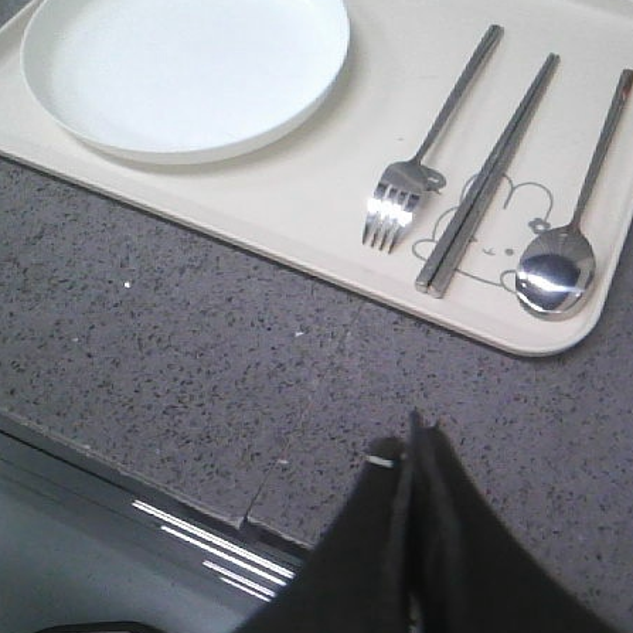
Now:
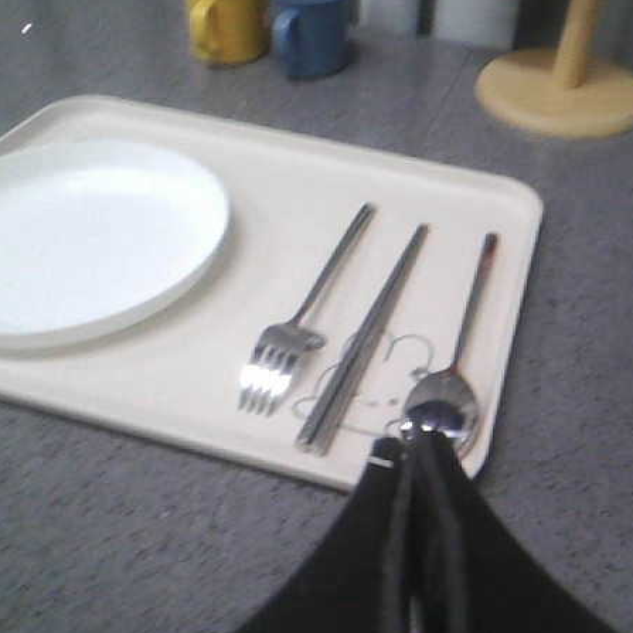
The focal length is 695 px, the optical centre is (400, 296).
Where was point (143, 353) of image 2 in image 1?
[272, 178]
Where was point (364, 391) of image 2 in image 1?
[482, 238]
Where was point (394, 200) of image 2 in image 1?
[523, 22]
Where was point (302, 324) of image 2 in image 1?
[423, 162]
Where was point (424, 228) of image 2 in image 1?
[554, 59]
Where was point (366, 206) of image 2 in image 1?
[492, 28]
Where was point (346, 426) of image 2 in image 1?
[463, 271]
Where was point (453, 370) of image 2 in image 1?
[573, 226]
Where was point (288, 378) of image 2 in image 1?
[408, 217]
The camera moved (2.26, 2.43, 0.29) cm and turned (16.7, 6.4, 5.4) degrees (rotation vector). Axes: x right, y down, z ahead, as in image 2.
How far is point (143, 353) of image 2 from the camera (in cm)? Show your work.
Same point in image 1: (272, 178)
Lens distortion: small
Corrected for the turn = (272, 178) rotated by (-16.7, -6.4, -5.4) degrees = (189, 398)
Shift in x = 189 − 143 = 46 px
Pixels from centre = 189 − 400 = -211 px
Depth = (focal length × move right − pixels from centre × move ahead) / shift = (695 × 2.26 − (-211) × 0.29) / 46 = (1570.7 − (-61.19)) / 46 = 1631.89 / 46 = 35.5 cm
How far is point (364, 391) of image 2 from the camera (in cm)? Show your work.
Same point in image 1: (482, 238)
Lens distortion: small
Corrected for the turn = (482, 238) rotated by (-16.7, -6.4, -5.4) degrees = (408, 439)
Shift in y = 439 − 391 = 48 px
Pixels from centre = 439 − 296 = 143 px
Depth = (focal length × move down − pixels from centre × move ahead) / shift = (695 × 2.43 − 143 × 0.29) / 48 = (1688.85 − 41.47) / 48 = 1647.38 / 48 = 34.3 cm
